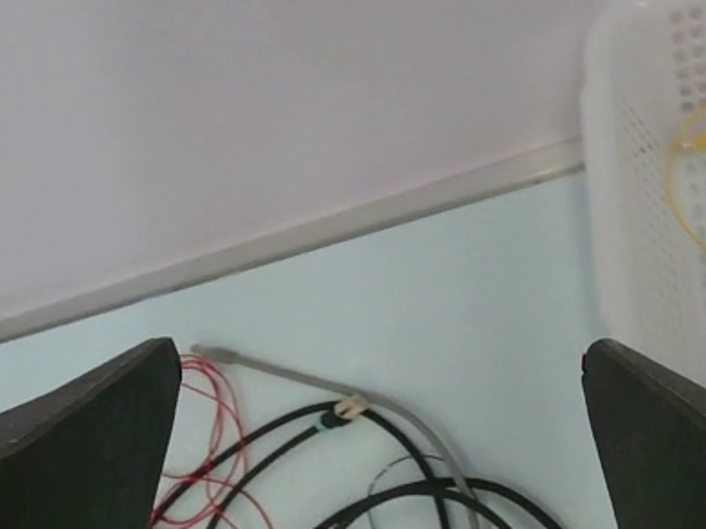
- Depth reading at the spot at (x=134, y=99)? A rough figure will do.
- Its depth is about 45cm.
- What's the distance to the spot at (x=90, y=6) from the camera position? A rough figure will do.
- It's roughly 38cm from the lens.
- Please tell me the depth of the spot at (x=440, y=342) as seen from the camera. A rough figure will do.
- The depth is 50cm.
